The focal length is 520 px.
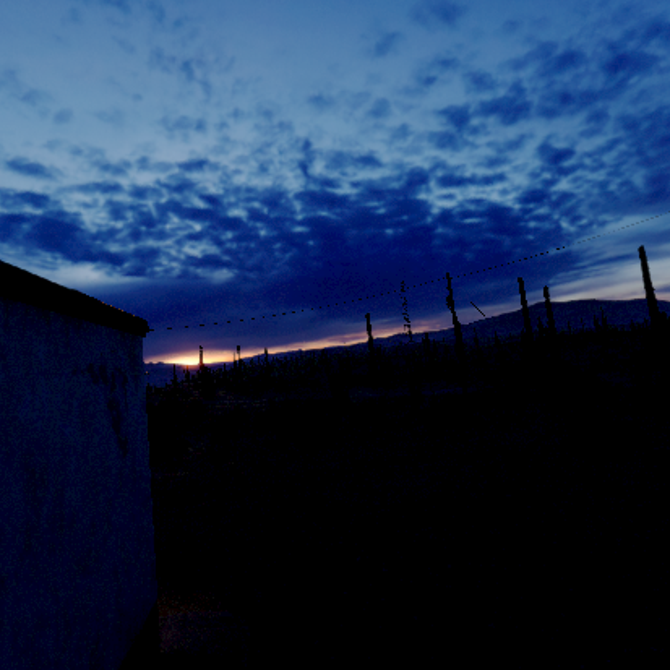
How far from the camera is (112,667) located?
6.24 metres

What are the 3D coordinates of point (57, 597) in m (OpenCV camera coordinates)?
(-2.55, 2.33, 4.96)

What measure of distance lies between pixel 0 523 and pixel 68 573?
1429mm

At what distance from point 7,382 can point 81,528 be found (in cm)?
208

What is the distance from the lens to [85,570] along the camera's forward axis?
18.5ft

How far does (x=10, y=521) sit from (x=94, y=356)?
2451mm

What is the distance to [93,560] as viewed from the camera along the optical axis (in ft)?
19.2

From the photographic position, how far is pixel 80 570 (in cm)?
550

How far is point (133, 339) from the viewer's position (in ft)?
26.5

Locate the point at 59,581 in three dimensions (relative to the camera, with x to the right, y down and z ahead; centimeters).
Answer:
(-256, 222, 501)

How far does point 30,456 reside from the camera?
459 centimetres

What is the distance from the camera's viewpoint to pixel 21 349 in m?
4.55

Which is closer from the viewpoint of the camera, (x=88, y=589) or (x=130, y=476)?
(x=88, y=589)

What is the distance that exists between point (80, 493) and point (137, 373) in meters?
2.74

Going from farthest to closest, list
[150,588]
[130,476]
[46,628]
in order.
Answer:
[150,588]
[130,476]
[46,628]

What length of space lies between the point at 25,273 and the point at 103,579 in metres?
3.63

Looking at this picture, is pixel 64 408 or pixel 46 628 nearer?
pixel 46 628

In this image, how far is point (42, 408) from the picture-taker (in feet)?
16.0

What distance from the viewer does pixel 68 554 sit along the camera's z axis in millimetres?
5259

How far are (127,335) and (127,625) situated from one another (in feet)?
12.3

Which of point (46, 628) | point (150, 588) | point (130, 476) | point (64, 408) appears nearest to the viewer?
point (46, 628)

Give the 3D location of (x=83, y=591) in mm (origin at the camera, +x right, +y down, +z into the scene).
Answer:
(-2594, 2554, 5555)
